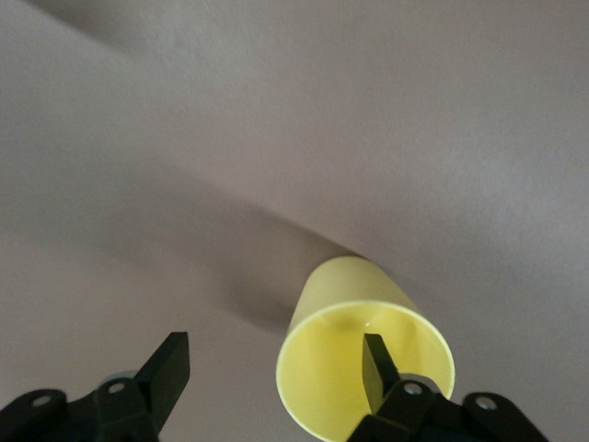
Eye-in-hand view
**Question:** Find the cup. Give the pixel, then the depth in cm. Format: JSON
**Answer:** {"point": [359, 322], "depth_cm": 23.4}

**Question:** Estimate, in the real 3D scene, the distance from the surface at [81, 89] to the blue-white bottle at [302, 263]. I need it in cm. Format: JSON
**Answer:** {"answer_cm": null}

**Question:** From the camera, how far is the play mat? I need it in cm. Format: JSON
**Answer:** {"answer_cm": null}

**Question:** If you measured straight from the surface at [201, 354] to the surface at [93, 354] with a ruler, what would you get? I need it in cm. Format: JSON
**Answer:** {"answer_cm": 7.8}

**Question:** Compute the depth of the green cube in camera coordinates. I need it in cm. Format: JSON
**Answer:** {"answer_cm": null}

